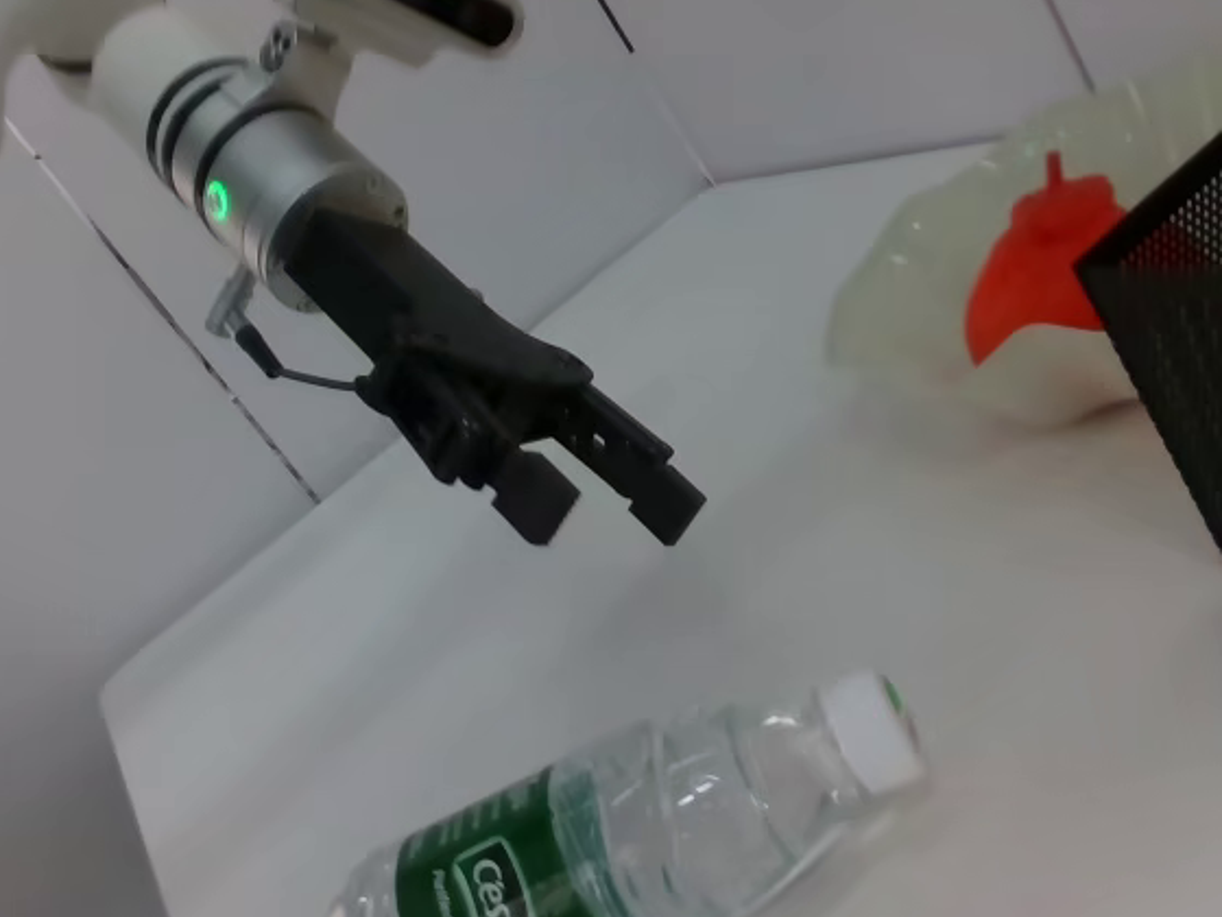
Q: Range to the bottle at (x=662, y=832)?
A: 36 cm.
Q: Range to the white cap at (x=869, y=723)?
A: 35 cm.
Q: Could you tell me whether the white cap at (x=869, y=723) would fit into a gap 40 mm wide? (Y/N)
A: Y.
